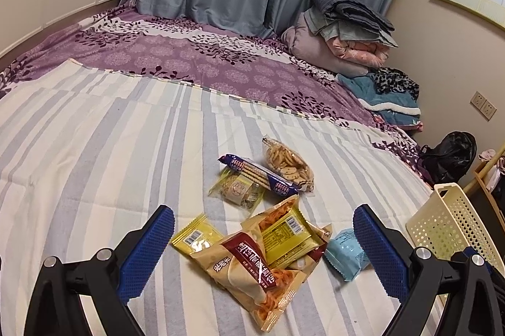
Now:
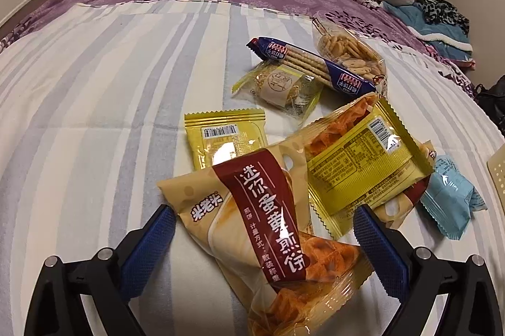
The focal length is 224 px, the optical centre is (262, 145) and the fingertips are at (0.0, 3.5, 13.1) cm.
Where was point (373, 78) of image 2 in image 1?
[300, 182]
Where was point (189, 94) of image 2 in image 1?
[181, 194]
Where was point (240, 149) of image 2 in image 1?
[209, 242]
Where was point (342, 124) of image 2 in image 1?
[272, 217]
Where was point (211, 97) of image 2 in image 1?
[195, 196]
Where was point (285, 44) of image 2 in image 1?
[242, 161]
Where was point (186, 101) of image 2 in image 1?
[180, 199]
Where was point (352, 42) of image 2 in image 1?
[288, 154]
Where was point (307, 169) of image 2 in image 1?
[254, 241]
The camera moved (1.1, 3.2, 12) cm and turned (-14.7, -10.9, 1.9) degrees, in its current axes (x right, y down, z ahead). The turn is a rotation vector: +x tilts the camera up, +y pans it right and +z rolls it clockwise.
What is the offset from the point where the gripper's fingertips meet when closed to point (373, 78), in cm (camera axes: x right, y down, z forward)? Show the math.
Same point in image 1: (300, 182)
Lens distortion: too large to triangulate
Depth by eye ≈ 17.7 cm
Right of the camera ≈ 10.1 cm
Down from the camera ≈ -6.1 cm
From the fingertips = (right, down, depth) − fingertips = (10.1, -6.1, 17.7) − (0.0, 3.5, 13.1) = (10.1, -9.6, 4.6) cm
Between the fingers? no
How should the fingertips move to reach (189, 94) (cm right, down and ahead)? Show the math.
Same point in image 1: (181, 194)
Lens distortion: too large to triangulate
Depth by eye ≈ 17.1 cm
Right of the camera ≈ -5.8 cm
Down from the camera ≈ -4.1 cm
From the fingertips = (right, down, depth) − fingertips = (-5.8, -4.1, 17.1) − (0.0, 3.5, 13.1) = (-5.8, -7.6, 4.0) cm
Between the fingers? no
